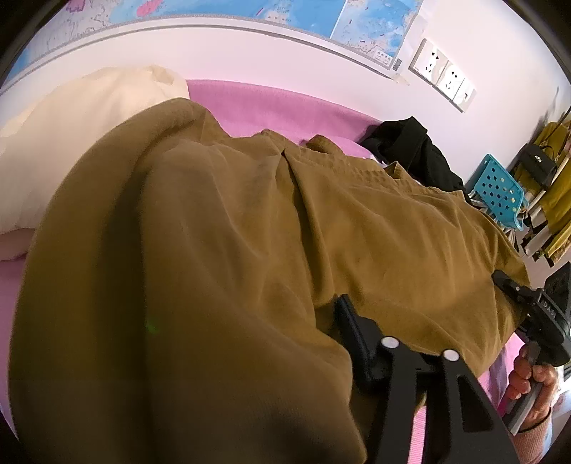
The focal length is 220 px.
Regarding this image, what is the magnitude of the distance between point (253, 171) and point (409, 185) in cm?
20.2

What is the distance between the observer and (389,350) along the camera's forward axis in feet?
0.225

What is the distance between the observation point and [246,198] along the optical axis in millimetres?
103

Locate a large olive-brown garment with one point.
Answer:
[250, 232]

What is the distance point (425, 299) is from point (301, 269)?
9.5 cm

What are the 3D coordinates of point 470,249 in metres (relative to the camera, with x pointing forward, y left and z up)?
(0.180, -0.204, -0.003)

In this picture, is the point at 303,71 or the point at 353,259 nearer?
the point at 353,259

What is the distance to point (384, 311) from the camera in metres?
0.116

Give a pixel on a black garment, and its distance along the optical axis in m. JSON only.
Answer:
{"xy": [410, 146], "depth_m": 0.300}

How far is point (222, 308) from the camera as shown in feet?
0.192

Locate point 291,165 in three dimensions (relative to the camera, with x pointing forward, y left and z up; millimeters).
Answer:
(158, -4, 61)

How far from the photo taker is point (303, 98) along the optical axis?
305mm

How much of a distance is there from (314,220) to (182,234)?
3.20 inches

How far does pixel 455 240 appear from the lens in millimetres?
172

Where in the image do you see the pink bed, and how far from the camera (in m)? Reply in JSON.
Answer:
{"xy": [271, 107], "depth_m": 0.299}

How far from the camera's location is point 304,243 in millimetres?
122

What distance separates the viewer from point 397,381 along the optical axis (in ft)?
0.180

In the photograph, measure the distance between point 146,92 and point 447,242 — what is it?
30.6cm

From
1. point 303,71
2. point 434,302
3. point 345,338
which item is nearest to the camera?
point 345,338

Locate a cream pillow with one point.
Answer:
(71, 143)

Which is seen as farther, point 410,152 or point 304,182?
point 410,152
